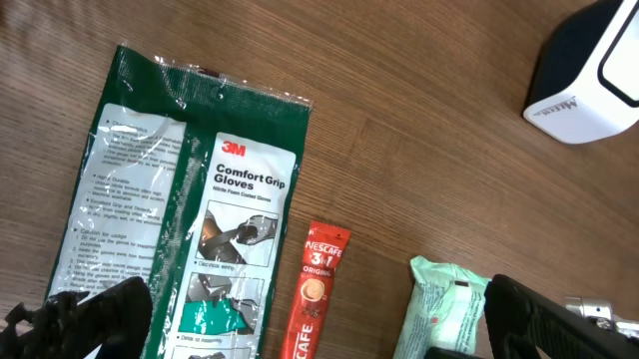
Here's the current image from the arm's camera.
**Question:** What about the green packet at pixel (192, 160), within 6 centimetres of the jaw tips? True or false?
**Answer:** False.

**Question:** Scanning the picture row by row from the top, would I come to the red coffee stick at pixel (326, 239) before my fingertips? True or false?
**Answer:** True.

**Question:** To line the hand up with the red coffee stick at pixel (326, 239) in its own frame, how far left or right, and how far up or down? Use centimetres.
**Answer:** 0.5 centimetres to the right, 7.7 centimetres down.

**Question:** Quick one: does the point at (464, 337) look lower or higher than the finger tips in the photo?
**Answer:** Lower.

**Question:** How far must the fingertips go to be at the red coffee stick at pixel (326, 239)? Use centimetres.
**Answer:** 15.2 centimetres.

